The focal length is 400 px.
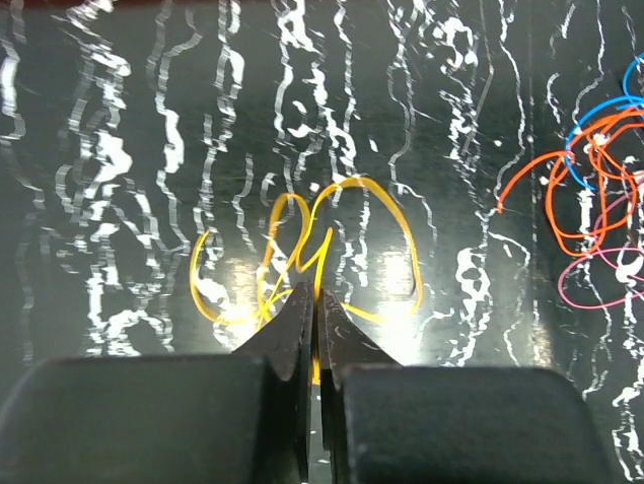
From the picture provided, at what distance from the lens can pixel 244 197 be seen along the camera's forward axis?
332 mm

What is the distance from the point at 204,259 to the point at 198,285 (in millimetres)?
23

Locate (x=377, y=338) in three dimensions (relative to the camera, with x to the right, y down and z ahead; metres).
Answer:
(0.046, 0.080, 0.328)

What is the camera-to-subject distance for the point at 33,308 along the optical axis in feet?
1.108

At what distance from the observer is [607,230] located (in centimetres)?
32.1

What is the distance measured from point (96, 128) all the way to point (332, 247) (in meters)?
0.225

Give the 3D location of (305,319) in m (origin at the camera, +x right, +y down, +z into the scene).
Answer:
(-0.004, 0.021, 0.109)

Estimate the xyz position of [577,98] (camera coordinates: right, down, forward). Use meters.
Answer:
(0.211, -0.118, 0.322)

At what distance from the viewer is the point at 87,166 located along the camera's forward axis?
33.6cm

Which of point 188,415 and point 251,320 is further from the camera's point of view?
point 251,320

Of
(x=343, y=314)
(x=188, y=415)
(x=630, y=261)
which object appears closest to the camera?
(x=188, y=415)

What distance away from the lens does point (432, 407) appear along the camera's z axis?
1.26 inches

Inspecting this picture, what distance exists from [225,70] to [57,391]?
34.3 cm

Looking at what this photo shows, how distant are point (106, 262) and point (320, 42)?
259 mm

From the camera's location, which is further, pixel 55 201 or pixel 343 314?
pixel 55 201

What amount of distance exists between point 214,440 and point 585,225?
0.368 m

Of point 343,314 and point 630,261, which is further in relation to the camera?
point 630,261

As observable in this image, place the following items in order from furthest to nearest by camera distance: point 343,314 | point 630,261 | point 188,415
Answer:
point 630,261
point 343,314
point 188,415

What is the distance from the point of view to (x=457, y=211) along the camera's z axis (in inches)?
12.82

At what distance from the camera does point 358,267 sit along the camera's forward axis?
329 millimetres

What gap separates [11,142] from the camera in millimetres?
338

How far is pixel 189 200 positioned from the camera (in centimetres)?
33.3

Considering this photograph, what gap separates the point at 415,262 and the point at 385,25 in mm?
198
